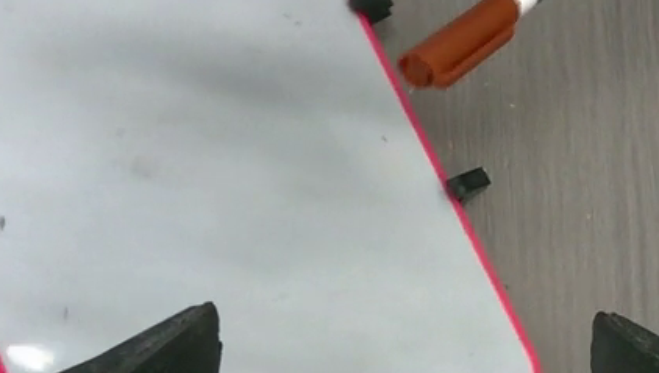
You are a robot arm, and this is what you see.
How far does point [60, 133] lie from the point of view of this shot in cm?
31.3
Camera-to-capped marker located at [488, 22] range in cm?
18.8
If I'm looking through this camera, how far away is point [272, 309] in cm?
32.8
Tell me the distance between the whiteboard located at [191, 178] and the capped marker located at [488, 22]. Give it in cm.
19.1
Please determine how far apart point [655, 298] and point [384, 49] are. Give it in cm.
25.4
what is distance of point [320, 281] to the camera
Give it in cm.
35.0
Point [311, 320] is how far from the camera in cm?
33.7
Give me the depth of the whiteboard located at [191, 178]. Give it in cm.
33.8
